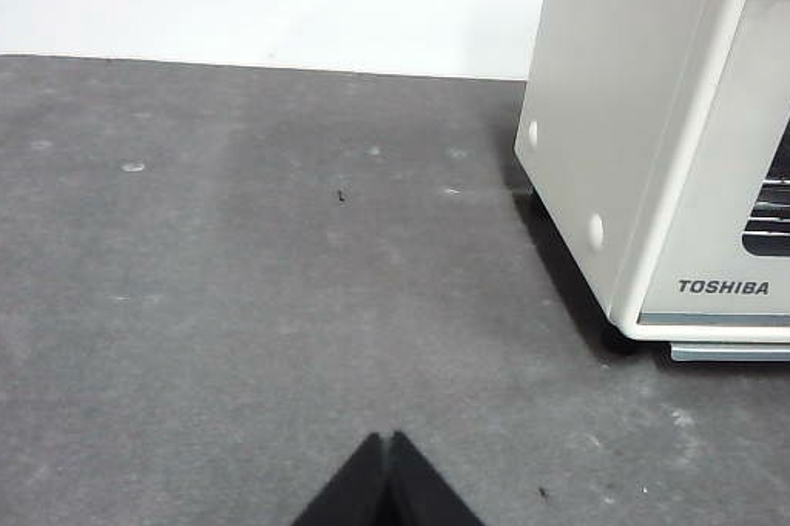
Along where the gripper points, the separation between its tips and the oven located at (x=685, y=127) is 16.0 centimetres.
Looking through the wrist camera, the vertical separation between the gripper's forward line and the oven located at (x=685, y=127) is 3.4 centimetres up.
